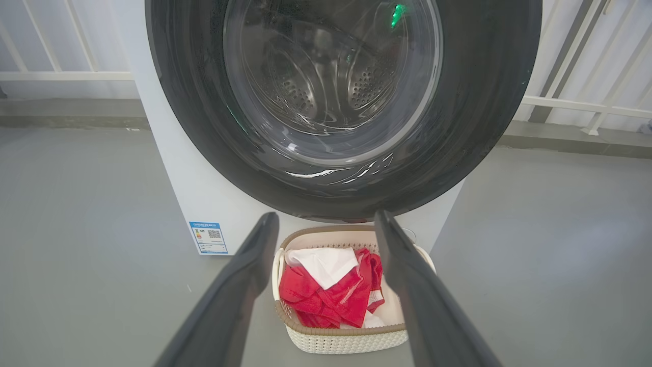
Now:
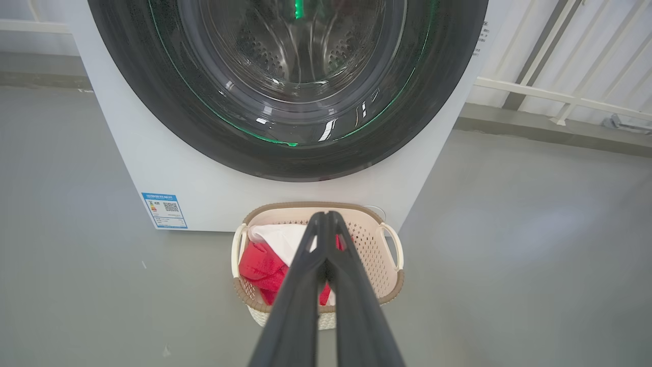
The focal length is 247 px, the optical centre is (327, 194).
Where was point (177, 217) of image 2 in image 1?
[219, 243]
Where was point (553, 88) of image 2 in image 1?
[581, 99]
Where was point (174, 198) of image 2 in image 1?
[217, 225]
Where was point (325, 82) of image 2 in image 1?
[351, 115]
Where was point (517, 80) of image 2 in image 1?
[542, 93]
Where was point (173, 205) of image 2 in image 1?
[216, 232]
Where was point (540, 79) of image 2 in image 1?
[565, 90]
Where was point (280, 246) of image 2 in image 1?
[315, 270]
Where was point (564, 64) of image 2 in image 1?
[590, 74]
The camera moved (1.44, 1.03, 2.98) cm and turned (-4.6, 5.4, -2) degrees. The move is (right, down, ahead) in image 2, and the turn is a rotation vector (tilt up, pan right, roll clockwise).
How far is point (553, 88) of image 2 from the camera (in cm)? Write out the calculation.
Same point in image 1: (581, 99)
Lens distortion: too large to triangulate
Depth ≈ 125.4 cm
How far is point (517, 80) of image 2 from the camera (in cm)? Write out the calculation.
Same point in image 1: (542, 93)
Lens distortion: too large to triangulate
Depth ≈ 124.6 cm
